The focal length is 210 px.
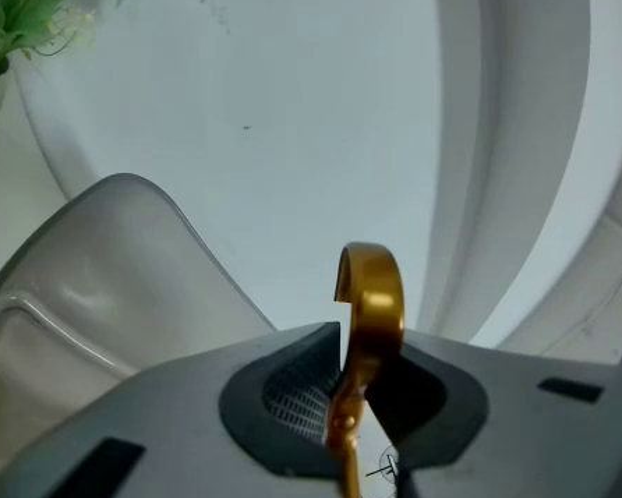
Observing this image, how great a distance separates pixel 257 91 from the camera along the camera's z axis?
0.659ft

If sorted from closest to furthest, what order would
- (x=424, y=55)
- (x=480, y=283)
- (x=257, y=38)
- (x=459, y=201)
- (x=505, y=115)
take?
(x=257, y=38) < (x=424, y=55) < (x=505, y=115) < (x=459, y=201) < (x=480, y=283)

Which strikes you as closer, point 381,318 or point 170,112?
point 381,318

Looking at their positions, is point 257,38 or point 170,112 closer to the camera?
point 257,38

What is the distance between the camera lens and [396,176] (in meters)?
0.31

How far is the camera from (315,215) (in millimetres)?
331

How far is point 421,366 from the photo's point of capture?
0.06 metres

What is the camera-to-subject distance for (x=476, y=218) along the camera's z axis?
1.438ft

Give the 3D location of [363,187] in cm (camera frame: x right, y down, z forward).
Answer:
(8.2, -9.7, 31.6)

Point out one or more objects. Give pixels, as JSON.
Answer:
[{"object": "hanger", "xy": [370, 306]}]

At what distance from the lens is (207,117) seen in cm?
20.9

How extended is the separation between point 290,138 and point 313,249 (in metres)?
0.19

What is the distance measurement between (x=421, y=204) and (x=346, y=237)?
0.17 metres

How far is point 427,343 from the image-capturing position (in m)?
0.08

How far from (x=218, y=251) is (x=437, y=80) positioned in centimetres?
43.6

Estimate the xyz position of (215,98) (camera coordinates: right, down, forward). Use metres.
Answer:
(-0.115, -0.165, 0.197)

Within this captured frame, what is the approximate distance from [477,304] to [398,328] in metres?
0.71

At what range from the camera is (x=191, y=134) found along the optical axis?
217 millimetres
